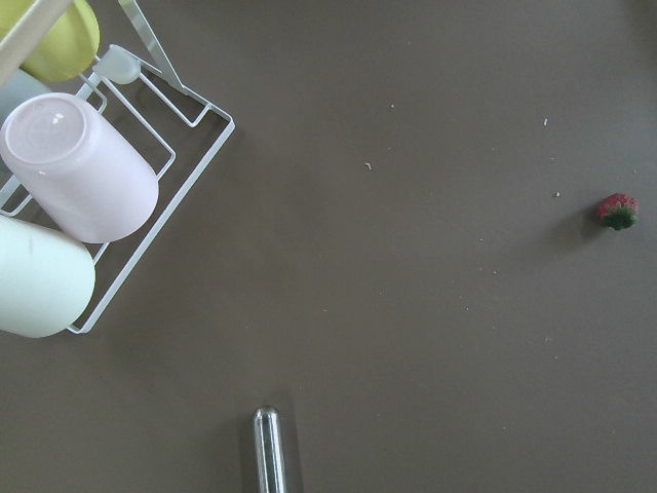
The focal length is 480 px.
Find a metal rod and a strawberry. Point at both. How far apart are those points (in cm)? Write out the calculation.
Metal rod: at (265, 418), depth ~ 38.7 cm
Strawberry: at (617, 211), depth ~ 41.5 cm
Difference in the image plane ~ 34.7 cm
Depth difference = 41.5 - 38.7 = 2.8 cm
Distance = sqrt(difference in the image plane**2 + depth difference**2) = sqrt(34.7**2 + 2.8**2) = 34.8 cm
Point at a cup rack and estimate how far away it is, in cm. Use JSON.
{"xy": [160, 67], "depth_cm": 40.6}
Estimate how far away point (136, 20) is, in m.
0.348
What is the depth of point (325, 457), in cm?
39.8
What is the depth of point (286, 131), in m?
0.441
